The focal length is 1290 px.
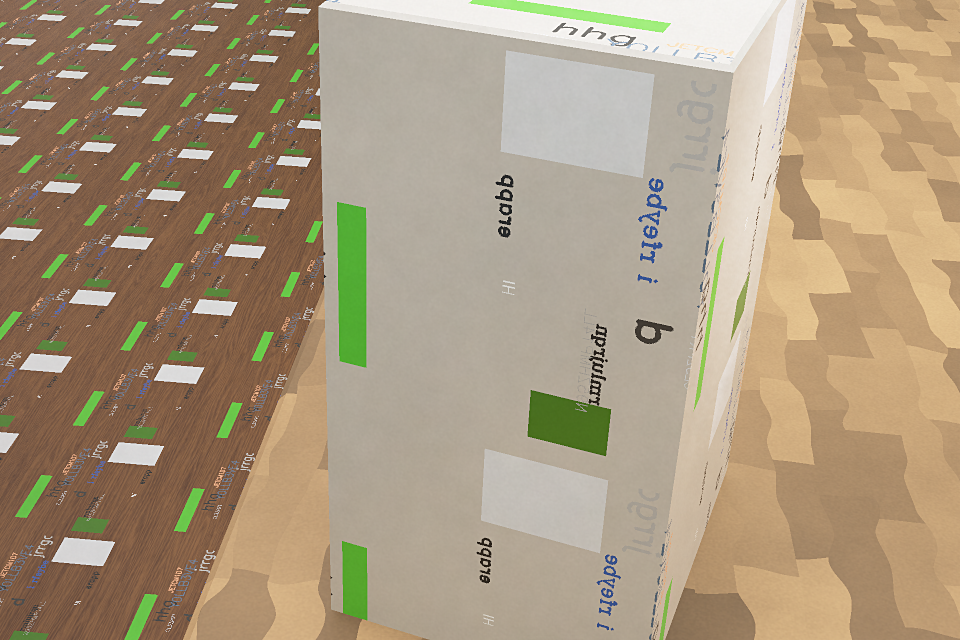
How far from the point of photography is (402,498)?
9.23 inches

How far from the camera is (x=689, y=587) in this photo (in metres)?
0.266

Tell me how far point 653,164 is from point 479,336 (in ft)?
0.143

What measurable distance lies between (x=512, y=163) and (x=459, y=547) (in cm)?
7.7

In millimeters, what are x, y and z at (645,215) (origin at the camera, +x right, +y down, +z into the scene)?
(25, -15, 191)

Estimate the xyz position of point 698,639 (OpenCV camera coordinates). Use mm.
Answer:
(43, 63, 253)

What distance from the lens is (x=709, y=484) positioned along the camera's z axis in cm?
26.9

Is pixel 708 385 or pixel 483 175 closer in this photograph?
pixel 483 175

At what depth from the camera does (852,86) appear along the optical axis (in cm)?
54.0

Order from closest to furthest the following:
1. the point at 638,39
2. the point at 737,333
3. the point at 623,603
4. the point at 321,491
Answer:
the point at 638,39 < the point at 623,603 < the point at 737,333 < the point at 321,491

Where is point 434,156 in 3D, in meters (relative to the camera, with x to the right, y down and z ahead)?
(-0.007, -0.025, 0.199)

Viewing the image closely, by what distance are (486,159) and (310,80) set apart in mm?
3159

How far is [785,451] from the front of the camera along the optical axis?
31.0 cm

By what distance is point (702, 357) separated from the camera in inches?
8.32

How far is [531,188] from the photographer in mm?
196

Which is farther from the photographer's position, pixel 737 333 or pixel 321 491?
pixel 321 491

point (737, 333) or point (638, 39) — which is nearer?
point (638, 39)

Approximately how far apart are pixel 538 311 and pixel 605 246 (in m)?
0.017

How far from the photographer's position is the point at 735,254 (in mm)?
224

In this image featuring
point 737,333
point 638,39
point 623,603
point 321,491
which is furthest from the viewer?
point 321,491

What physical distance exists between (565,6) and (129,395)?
190.2cm

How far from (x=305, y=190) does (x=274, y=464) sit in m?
2.437

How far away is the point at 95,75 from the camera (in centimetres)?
323.7
